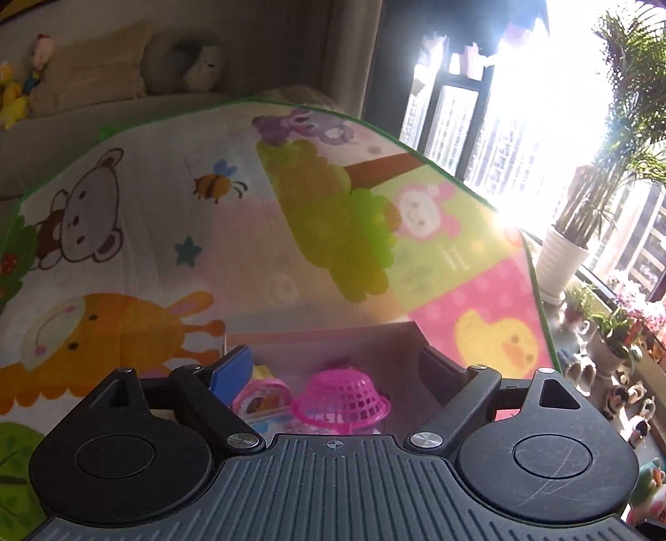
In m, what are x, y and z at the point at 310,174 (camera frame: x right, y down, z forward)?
(-0.033, -0.143, 0.429)

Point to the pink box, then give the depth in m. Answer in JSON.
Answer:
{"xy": [321, 333], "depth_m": 0.290}

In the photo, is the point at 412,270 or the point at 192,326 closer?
the point at 192,326

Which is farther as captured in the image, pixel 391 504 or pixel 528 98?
pixel 528 98

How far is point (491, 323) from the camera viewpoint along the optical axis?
386mm

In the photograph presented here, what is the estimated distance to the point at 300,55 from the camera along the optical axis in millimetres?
817

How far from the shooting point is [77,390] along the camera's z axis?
0.740 ft

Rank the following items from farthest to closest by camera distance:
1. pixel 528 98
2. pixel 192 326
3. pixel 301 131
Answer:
pixel 528 98 > pixel 301 131 > pixel 192 326

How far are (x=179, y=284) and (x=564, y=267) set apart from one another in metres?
1.814

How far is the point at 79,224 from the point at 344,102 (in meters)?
0.640

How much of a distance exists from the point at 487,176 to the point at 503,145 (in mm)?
333

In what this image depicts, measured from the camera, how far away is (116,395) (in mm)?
71

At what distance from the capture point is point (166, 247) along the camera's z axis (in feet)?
1.364

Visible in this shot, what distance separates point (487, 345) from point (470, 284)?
0.304ft

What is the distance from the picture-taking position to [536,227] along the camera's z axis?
2.019 meters

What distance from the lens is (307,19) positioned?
72.7 centimetres

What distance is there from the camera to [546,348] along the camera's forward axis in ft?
1.154

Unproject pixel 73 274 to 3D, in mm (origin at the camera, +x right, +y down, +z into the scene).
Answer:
(-439, -2, 390)

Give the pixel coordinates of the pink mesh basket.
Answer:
(341, 402)
